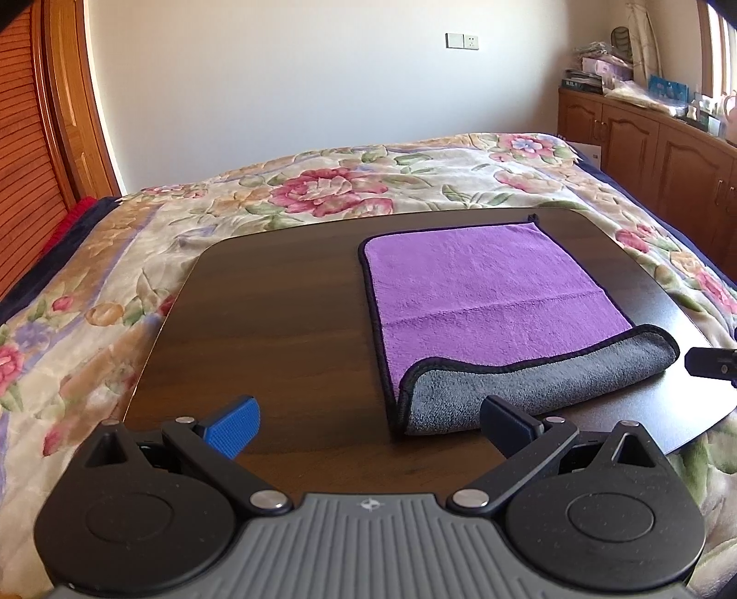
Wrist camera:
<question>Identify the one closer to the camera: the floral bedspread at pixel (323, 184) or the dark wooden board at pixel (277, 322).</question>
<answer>The dark wooden board</answer>
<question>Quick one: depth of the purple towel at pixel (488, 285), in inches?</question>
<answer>14.6 inches</answer>
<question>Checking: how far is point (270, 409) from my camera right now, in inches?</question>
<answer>10.8 inches</answer>
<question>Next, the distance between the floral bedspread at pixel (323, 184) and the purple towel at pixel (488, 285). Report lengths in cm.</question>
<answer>52.1 centimeters</answer>
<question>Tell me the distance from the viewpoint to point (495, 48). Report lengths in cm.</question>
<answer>124.1 centimeters</answer>
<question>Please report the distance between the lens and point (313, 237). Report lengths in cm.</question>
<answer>50.2 centimeters</answer>
